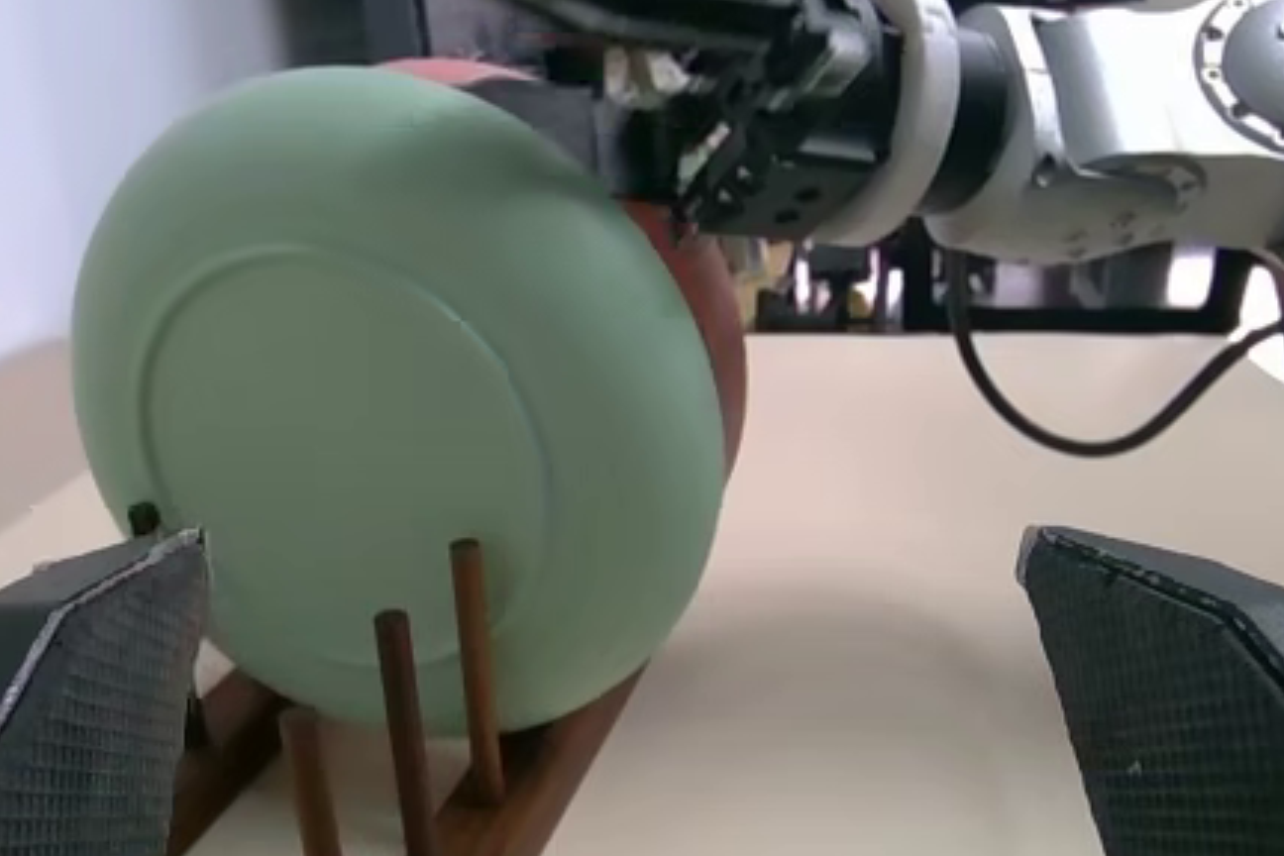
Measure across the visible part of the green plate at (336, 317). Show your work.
Actual size ≈ 18.0 cm
Endpoints: (187, 121), (614, 682)
Apparent size = √((614 − 187)² + (682 − 121)²) = 705 px
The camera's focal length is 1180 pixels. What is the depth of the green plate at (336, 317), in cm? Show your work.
Distance from the camera = focal length × actual size ÷ apparent size = 1180 × 18.0 ÷ 705 = 30.1 cm
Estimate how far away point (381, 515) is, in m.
0.296
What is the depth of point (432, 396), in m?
0.277
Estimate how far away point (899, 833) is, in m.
0.316
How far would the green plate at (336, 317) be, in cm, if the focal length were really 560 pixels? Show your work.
Distance from the camera = focal length × actual size ÷ apparent size = 560 × 18.0 ÷ 705 = 14.3 cm
